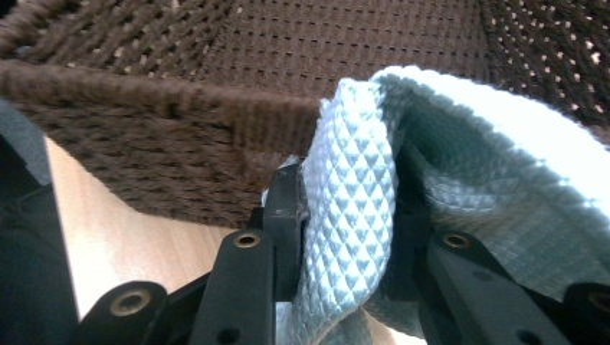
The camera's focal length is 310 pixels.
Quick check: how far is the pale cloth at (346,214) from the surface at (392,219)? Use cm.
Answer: 1.2 centimeters.
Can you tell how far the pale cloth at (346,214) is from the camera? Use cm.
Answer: 6.8 centimeters.
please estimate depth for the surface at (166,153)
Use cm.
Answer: 13.7 centimeters.
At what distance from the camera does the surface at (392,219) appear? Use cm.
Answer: 7.2 centimeters.
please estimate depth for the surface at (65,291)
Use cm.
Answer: 26.2 centimeters.
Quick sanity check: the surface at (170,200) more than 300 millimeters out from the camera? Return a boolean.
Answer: False
